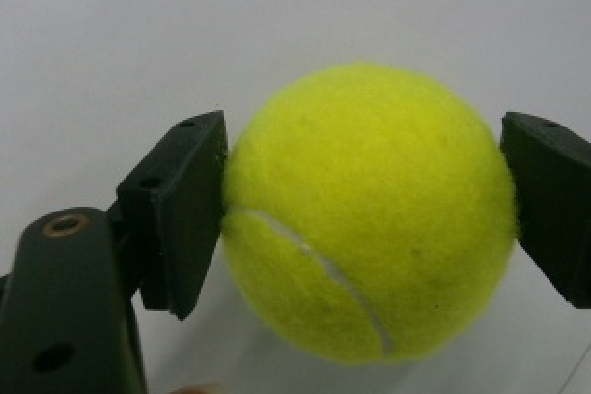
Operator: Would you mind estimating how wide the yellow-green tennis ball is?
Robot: 66 mm
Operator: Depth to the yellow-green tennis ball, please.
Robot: 81 mm
